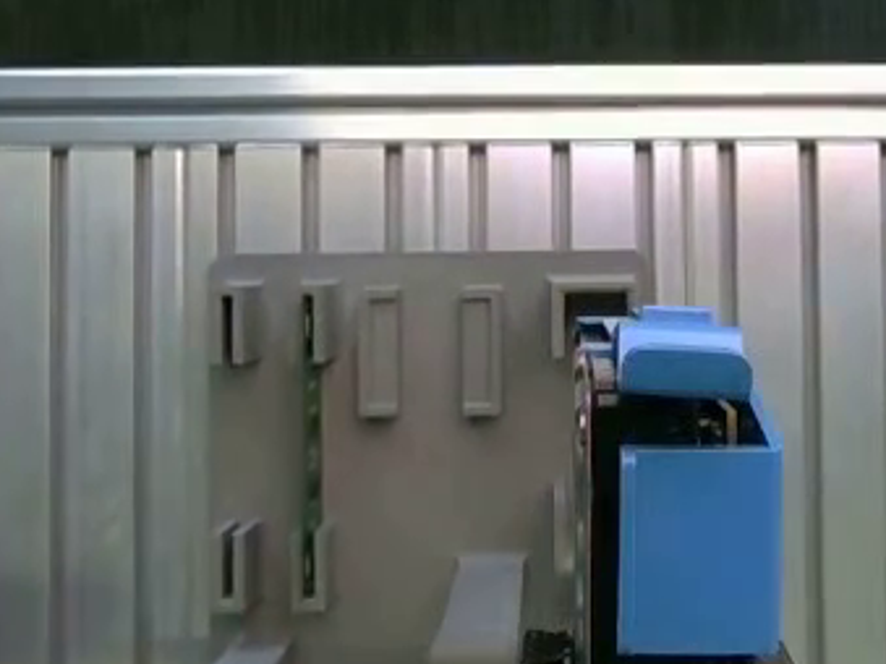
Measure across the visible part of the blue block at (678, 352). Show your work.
Real span ≈ 1.6 cm
Edges: (615, 352), (743, 352)
Span in the image = 743 - 615 = 128 px
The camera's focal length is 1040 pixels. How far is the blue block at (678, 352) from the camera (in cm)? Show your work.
Depth = focal length × real span / span in the image = 1040 × 1.6 / 128 = 13.0 cm
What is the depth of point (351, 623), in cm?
47.6
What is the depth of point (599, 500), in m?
0.12
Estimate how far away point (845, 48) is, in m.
1.33
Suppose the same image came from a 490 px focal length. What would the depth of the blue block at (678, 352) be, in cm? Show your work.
Depth = focal length × real span / span in the image = 490 × 1.6 / 128 = 6.1 cm
